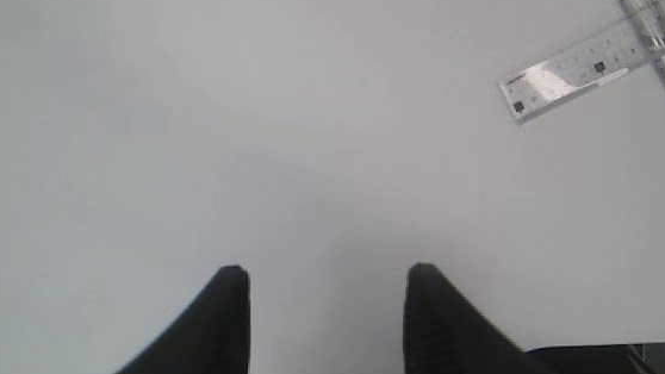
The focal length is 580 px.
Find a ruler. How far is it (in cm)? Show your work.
Pixel: (614, 53)
Opposite edges: (596, 34), (618, 78)
Size in pixels = √((618 − 596)² + (78 − 34)²) = 49 px
Real size ≈ 2.9 cm
Depth = focal length × real size / size in pixels = 580 × 2.9 / 49 = 34.3 cm
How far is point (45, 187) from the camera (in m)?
0.34
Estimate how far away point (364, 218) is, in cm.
35.0
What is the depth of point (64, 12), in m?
0.34
